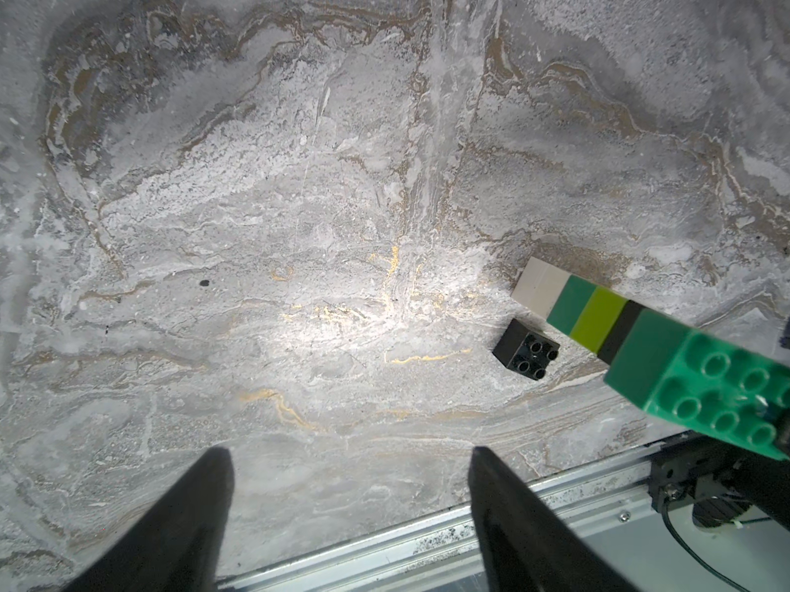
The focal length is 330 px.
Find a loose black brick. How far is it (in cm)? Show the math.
Pixel: (528, 355)
Edge pixels: (514, 371), (536, 333)
Apparent span = √((536 − 514)² + (371 − 333)²) = 44 px
Physical span ≈ 3.0 cm
Depth = focal length × physical span ÷ apparent span = 330 × 3.0 ÷ 44 = 22.5 cm
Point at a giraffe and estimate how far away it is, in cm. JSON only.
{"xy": [602, 322], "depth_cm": 16.5}
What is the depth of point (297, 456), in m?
0.267
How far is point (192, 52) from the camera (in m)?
0.174
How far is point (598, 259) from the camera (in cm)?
24.8
